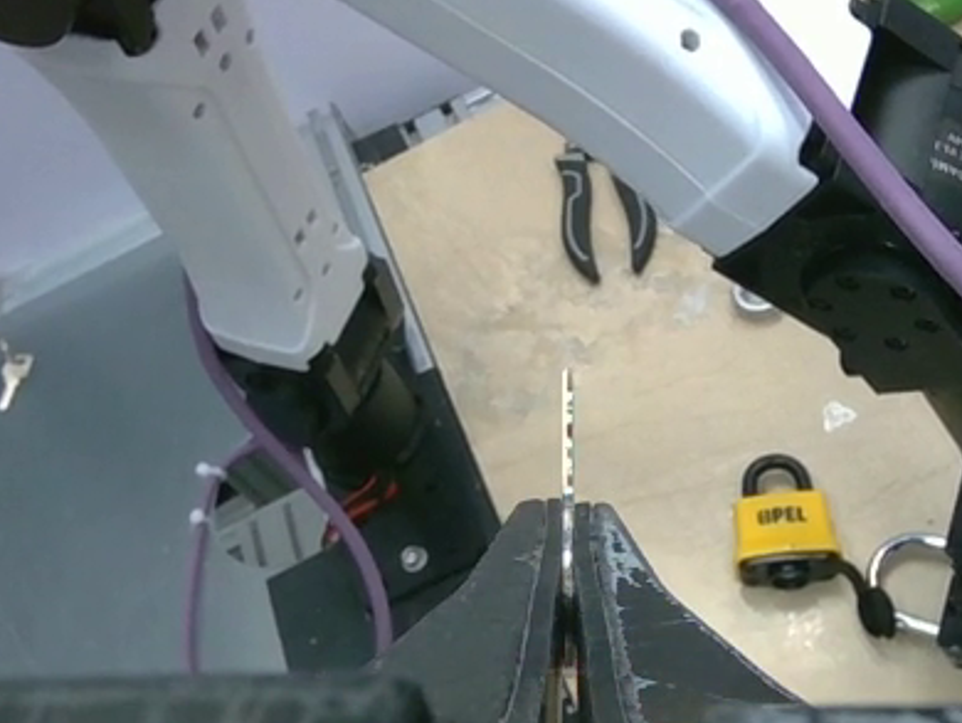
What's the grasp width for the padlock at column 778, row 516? 43 mm
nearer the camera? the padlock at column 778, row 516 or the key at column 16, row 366 The padlock
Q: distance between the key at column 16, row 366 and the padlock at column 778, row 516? 526 mm
